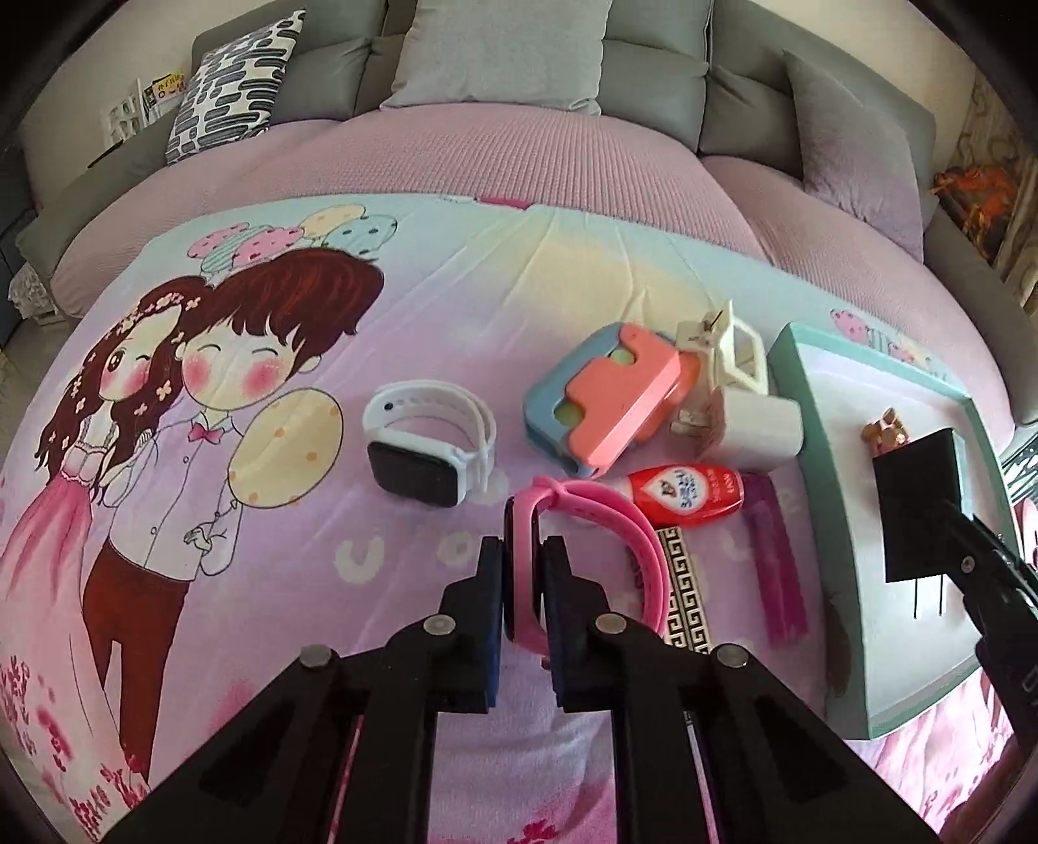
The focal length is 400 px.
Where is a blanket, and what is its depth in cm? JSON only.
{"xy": [196, 520], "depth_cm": 14.4}
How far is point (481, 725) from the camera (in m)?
0.118
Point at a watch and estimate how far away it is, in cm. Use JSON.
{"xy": [420, 467], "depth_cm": 14.2}
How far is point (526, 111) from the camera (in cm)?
48.5
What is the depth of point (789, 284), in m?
0.277
